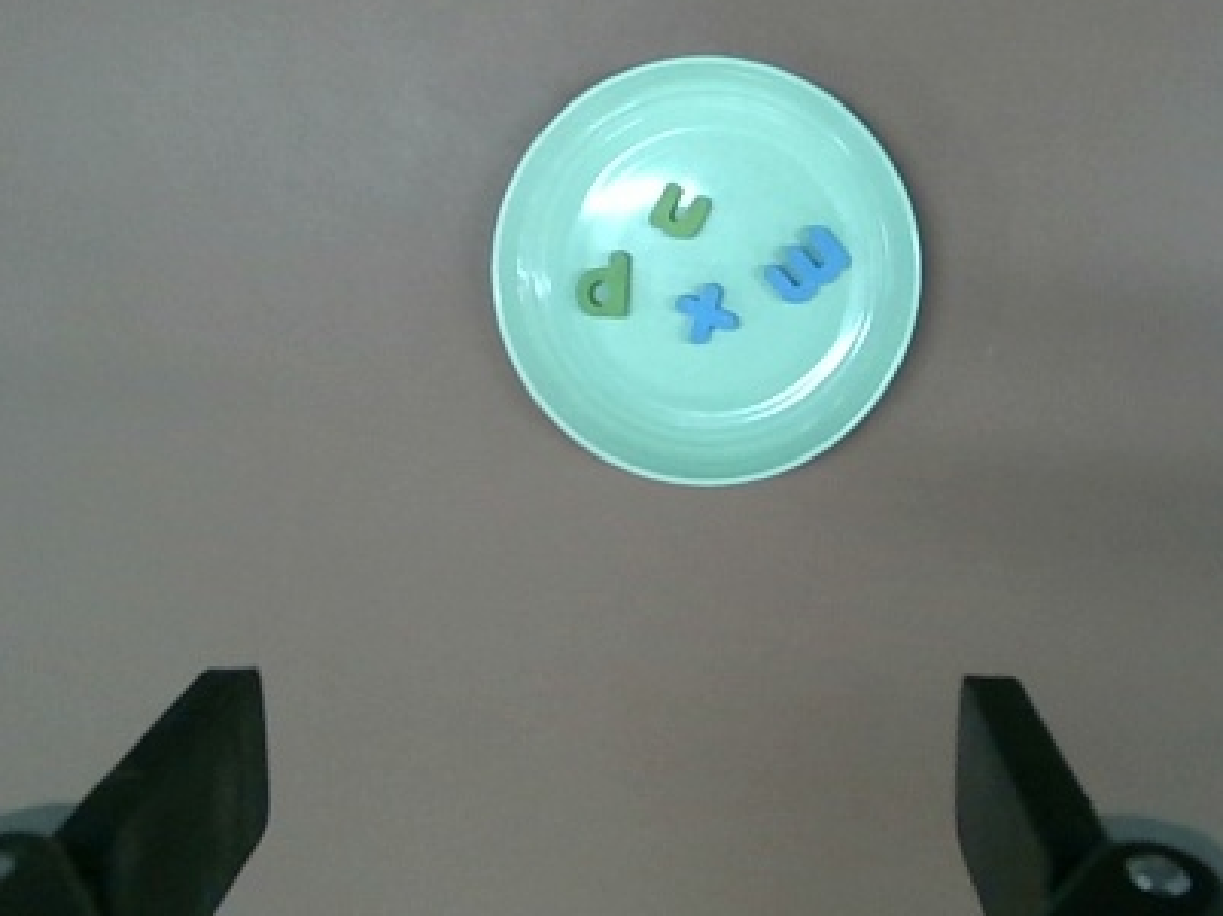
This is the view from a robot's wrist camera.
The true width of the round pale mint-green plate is 20 cm.
